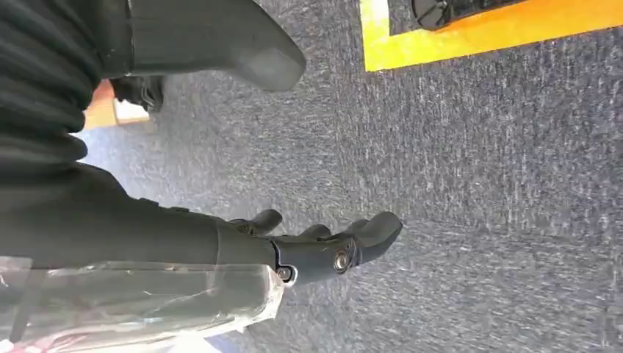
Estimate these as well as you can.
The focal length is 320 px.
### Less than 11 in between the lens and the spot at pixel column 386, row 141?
no

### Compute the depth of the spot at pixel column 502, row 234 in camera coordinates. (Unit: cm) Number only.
55.8

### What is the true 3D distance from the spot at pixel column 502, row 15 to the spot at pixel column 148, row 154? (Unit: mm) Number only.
1521

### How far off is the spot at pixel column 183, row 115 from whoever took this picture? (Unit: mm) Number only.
1225

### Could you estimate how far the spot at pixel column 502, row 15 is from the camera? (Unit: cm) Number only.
48.2

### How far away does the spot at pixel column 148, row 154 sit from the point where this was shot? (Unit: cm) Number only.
153.7

